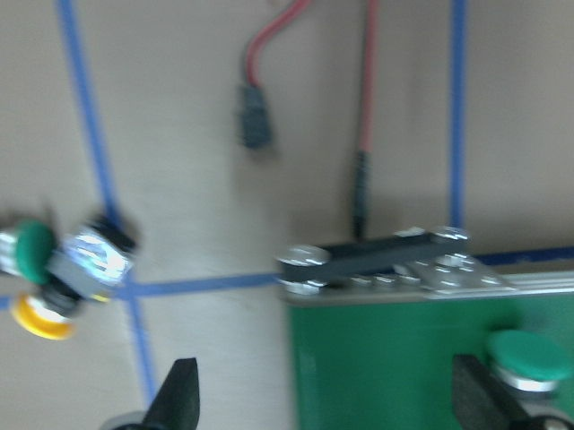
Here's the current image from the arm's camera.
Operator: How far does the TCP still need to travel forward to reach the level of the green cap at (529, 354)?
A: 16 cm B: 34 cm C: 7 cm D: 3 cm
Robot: C: 7 cm
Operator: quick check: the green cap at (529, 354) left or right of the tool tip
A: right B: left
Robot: A: right
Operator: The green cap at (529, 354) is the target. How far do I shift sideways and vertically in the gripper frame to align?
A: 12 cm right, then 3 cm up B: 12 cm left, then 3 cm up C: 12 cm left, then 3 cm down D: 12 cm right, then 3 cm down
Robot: D: 12 cm right, then 3 cm down
